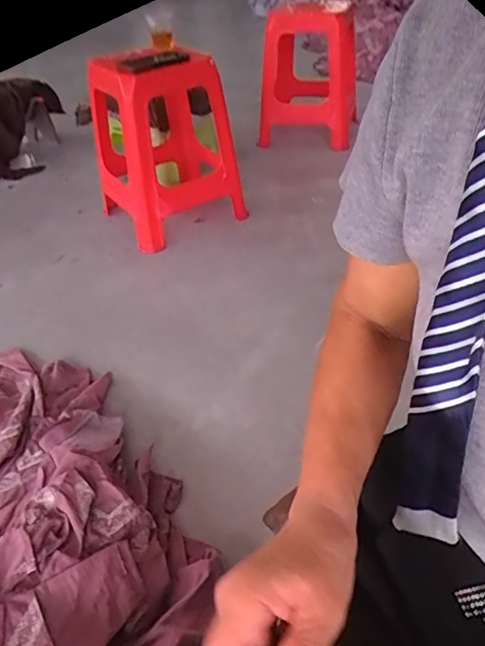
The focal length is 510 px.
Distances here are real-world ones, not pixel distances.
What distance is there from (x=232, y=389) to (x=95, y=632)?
1.565 ft

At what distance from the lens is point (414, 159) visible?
22.8 centimetres

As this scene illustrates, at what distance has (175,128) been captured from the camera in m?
1.558

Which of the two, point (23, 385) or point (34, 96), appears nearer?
point (23, 385)

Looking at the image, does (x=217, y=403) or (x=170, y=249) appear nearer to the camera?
(x=217, y=403)

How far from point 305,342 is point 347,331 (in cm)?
67.3

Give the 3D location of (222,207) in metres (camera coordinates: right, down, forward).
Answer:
(-0.059, -0.335, 1.483)

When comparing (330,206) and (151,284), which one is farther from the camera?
(330,206)

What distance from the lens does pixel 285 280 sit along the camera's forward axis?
4.267 ft

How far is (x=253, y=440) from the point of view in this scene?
88.5cm

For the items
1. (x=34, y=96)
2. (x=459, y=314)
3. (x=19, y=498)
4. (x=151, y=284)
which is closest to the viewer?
(x=459, y=314)

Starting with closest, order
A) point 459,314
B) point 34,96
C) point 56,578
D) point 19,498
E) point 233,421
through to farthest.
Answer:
point 459,314
point 56,578
point 19,498
point 233,421
point 34,96

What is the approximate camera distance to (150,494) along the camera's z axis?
2.524 ft

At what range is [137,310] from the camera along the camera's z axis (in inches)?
49.84

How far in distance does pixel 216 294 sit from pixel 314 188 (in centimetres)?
60.6

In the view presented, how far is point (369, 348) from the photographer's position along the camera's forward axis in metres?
0.387

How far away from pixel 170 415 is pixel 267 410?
178 millimetres

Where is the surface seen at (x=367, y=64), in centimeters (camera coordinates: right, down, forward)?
(62.1, -128.1, 252.7)

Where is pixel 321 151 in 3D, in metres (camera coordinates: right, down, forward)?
(0.279, -0.611, 1.811)

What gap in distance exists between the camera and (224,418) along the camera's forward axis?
3.033 ft

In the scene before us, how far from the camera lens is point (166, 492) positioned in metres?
0.780

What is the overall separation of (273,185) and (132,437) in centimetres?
108.2

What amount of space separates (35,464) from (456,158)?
737mm
